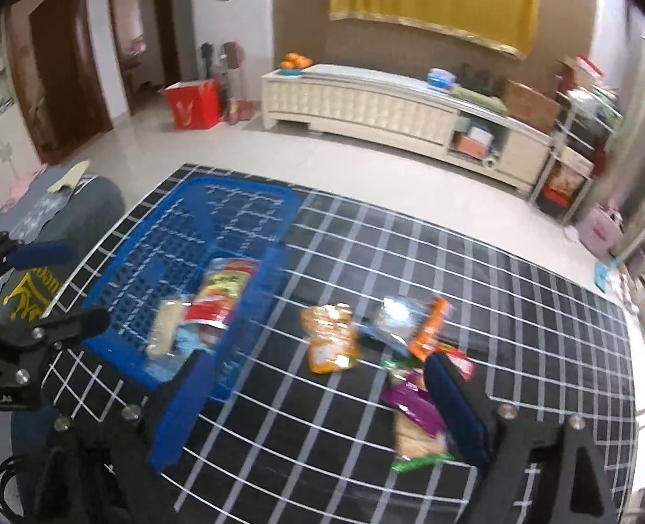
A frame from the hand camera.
Locate a purple pack with one point. (411,404)
What distance separates the basket located at (143,276) from the camera? around 0.297 metres
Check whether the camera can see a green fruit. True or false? false
Does the gap between the lens and the surface at (261,374) exceed 0.1 metres? True or false? true
Compare the depth of the surface at (377,446) and the surface at (150,100). Which is farther? the surface at (150,100)
